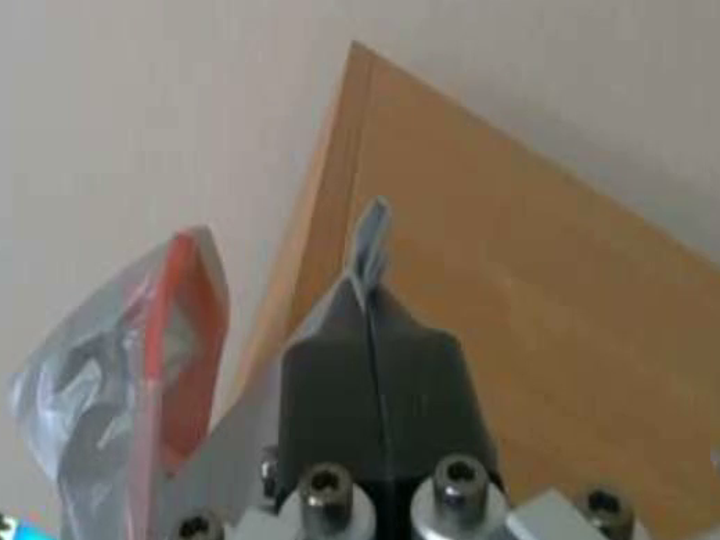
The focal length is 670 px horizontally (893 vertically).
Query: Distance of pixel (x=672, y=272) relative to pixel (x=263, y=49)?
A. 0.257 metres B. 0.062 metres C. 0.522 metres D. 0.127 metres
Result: A.
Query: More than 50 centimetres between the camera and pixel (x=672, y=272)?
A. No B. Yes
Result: A.
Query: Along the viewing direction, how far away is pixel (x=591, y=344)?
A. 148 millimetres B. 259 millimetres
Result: B.
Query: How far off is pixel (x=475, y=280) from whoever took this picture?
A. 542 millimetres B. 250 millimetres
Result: B.
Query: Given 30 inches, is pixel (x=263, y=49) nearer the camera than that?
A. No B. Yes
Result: B.
